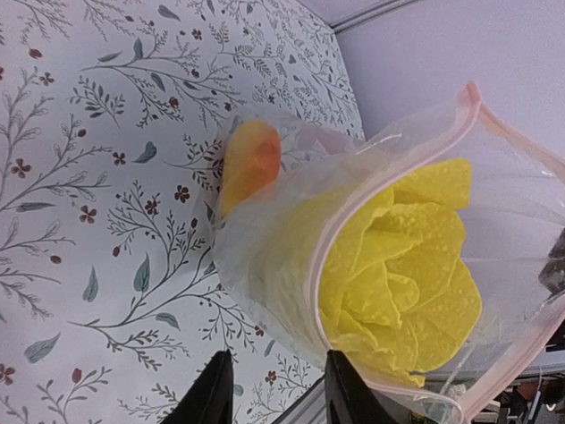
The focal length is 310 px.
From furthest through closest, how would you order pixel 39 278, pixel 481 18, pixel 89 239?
1. pixel 481 18
2. pixel 89 239
3. pixel 39 278

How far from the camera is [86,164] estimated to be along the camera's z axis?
19.9 cm

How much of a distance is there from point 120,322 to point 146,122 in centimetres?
17.2

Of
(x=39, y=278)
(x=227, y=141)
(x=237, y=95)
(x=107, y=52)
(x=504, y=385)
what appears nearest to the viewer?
(x=504, y=385)

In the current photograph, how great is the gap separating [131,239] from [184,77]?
0.18m

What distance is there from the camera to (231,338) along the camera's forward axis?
0.28 metres

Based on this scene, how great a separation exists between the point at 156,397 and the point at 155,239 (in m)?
0.14

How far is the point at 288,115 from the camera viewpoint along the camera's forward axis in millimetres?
438

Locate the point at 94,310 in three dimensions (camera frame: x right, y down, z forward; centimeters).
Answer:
(-13.7, 7.3, 18.6)

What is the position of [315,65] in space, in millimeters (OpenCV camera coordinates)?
(66, -293, 562)

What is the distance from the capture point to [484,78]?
569 mm

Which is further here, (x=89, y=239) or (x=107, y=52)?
(x=107, y=52)

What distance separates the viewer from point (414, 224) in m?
0.14

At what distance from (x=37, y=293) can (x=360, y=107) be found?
788 mm

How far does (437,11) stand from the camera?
0.60 meters

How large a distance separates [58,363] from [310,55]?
0.62 metres

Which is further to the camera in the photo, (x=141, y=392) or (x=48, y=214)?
(x=141, y=392)

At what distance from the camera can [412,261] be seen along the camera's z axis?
0.455ft

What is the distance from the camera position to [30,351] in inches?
5.52

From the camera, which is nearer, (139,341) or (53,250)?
(53,250)

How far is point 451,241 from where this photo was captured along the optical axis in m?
0.14

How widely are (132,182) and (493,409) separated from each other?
153.8 cm

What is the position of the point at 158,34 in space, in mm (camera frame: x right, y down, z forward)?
(-131, -188, 268)
